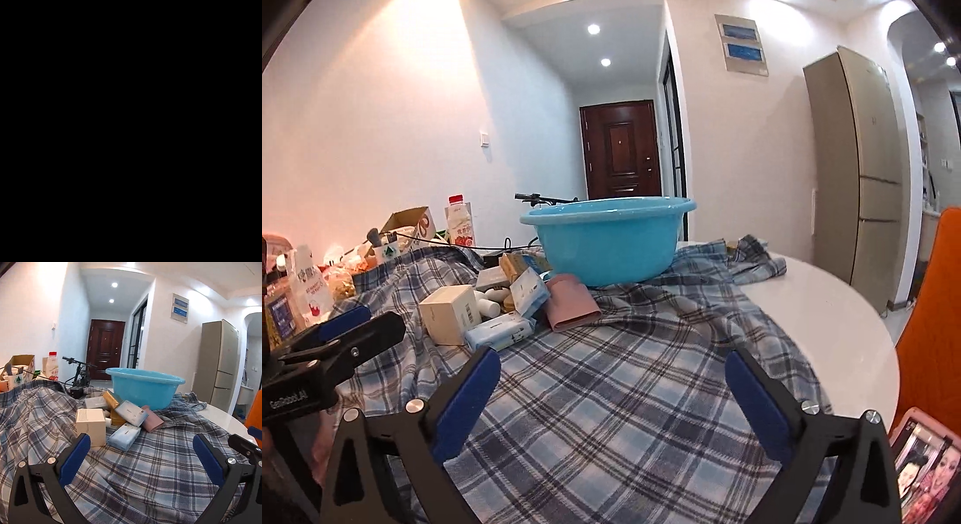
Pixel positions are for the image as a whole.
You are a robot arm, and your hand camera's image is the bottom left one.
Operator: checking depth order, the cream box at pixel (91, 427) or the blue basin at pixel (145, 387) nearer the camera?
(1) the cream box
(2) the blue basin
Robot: 1
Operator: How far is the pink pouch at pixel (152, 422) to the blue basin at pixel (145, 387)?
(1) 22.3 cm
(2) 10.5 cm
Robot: 2
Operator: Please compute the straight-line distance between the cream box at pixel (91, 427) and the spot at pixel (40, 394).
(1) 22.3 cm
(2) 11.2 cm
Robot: 1
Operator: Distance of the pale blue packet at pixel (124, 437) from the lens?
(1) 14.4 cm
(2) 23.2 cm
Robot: 2
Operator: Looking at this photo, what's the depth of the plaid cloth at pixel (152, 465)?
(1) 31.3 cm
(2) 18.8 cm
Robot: 2
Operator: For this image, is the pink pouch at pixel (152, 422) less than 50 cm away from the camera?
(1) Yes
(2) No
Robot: 1
